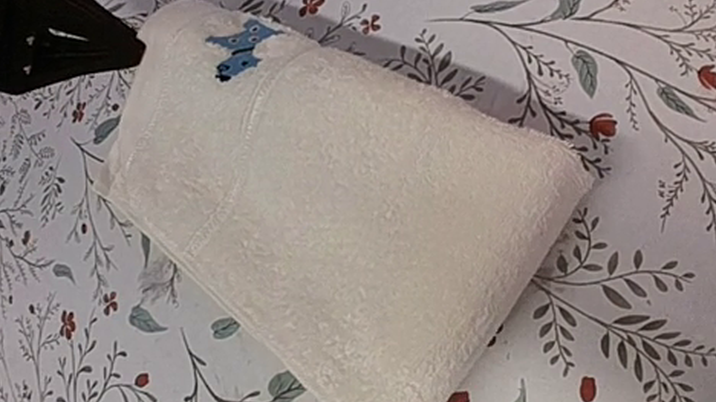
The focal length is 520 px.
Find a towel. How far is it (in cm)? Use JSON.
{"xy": [371, 220], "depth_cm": 20.1}
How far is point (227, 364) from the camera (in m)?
0.23
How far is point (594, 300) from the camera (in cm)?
17.6
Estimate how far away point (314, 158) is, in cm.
21.6
